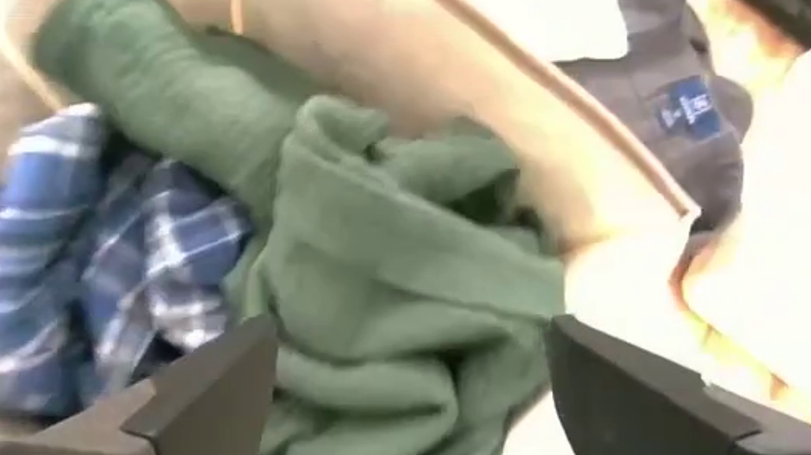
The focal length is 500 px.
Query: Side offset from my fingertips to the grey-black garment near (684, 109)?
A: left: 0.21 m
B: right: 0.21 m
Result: B: right: 0.21 m
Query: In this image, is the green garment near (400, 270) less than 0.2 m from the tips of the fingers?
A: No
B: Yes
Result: B: Yes
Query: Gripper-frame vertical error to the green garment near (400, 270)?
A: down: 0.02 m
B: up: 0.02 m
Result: A: down: 0.02 m
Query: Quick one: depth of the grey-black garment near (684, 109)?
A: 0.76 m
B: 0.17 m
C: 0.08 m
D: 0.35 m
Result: D: 0.35 m
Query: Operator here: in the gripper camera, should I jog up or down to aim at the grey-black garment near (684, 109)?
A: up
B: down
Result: A: up
